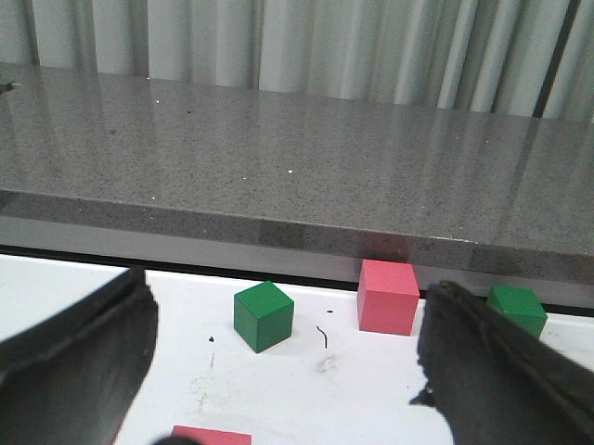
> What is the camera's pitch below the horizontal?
30°.
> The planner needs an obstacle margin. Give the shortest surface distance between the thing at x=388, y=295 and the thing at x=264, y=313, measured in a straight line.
7.8cm.
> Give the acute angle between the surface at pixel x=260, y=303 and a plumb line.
89°.
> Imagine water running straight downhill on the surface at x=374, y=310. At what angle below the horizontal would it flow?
89°.
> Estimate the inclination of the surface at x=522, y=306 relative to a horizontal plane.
2°.
